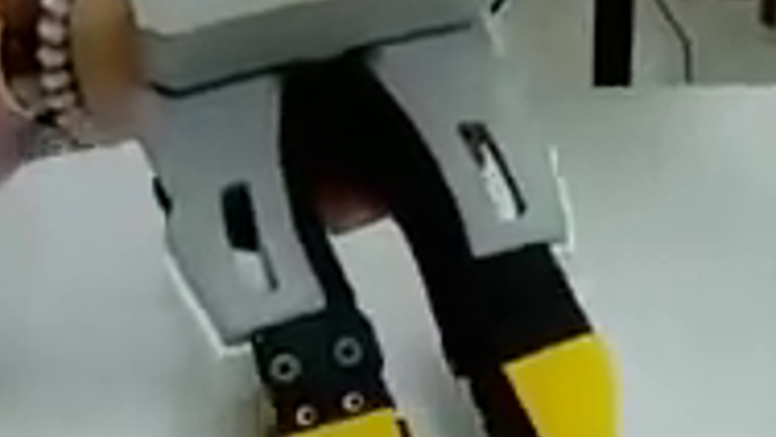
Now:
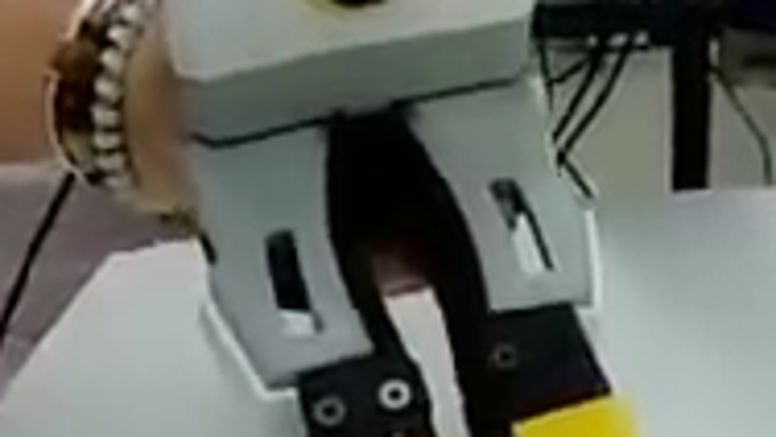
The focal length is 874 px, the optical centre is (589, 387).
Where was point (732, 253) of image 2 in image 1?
[627, 149]
